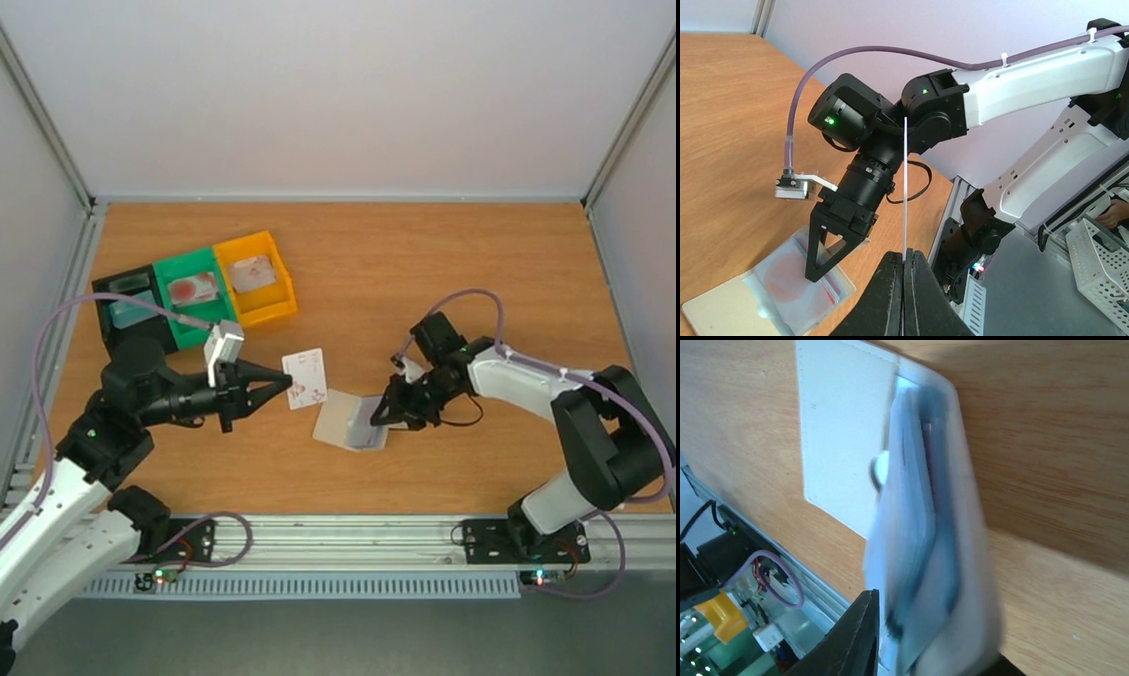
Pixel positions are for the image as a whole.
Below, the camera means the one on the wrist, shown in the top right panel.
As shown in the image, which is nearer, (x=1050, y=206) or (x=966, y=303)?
(x=966, y=303)

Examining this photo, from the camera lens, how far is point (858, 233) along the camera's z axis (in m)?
0.31

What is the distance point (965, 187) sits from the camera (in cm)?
79.5

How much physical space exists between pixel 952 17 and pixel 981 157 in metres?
0.36

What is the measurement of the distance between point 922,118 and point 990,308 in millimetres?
391

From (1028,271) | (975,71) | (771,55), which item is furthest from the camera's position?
(771,55)

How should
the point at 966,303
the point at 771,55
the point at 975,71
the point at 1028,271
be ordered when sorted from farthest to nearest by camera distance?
the point at 771,55, the point at 1028,271, the point at 966,303, the point at 975,71

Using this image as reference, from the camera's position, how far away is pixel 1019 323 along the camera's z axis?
1.686 ft

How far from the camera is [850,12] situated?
2.322 ft

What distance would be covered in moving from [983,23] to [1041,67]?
1.319 feet

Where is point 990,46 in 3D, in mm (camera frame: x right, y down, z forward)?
(201, -284, 647)

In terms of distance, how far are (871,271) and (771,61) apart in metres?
0.60

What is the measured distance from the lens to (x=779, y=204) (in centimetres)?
42.3

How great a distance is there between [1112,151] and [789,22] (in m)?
0.91

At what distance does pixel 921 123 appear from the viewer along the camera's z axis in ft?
0.97

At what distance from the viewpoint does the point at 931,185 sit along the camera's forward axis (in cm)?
70.9

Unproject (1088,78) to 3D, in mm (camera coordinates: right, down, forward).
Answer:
(203, -99, 308)

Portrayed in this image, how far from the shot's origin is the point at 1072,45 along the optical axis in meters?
0.31

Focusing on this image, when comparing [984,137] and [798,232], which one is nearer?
[798,232]

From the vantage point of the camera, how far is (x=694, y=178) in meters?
0.38

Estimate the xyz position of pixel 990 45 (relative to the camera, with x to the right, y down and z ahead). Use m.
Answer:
(0.200, -0.285, 0.646)

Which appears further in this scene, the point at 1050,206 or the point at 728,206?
the point at 1050,206

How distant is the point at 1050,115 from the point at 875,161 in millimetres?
529
